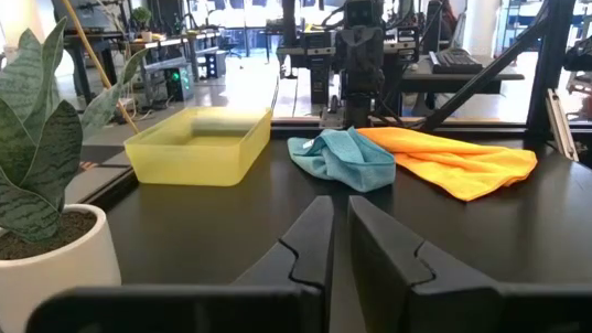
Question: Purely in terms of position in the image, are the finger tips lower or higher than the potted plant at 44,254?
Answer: higher

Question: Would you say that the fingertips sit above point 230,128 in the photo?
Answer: no

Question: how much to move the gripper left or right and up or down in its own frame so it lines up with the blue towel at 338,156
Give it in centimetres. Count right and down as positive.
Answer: [+3.3, +12.7]

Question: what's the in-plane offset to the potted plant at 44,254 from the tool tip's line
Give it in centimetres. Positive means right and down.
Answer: [-21.7, +11.4]

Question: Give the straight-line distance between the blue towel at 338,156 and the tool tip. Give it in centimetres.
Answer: 41.4

